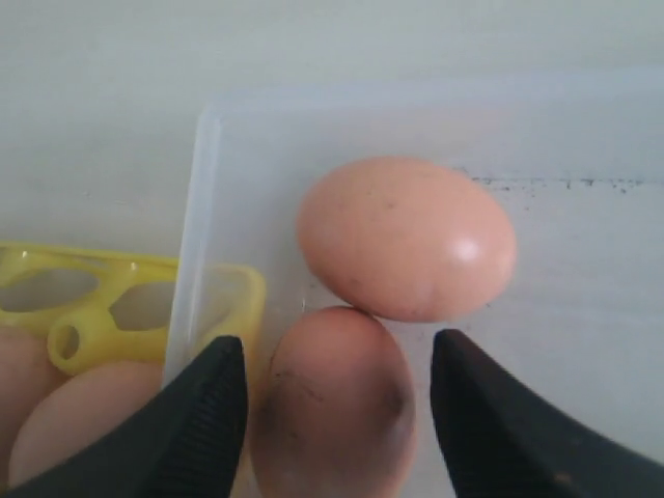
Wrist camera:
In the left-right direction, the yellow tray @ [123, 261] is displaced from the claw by 6.5 cm left.
